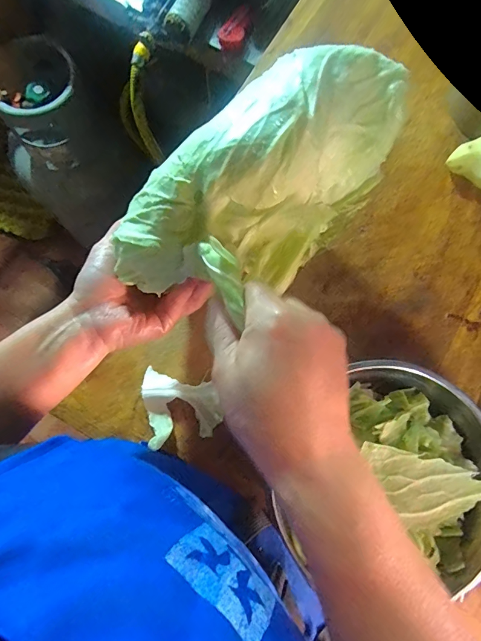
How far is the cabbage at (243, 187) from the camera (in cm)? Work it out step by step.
Edges: (381, 53), (160, 294)
Physical size ≈ 23.3 cm
Apparent size = √((381 − 160)² + (294 − 53)²) = 327 px
Focal length ≈ 380 px
Distance = focal length × physical size / apparent size = 380 × 23.3 / 327 = 27.1 cm
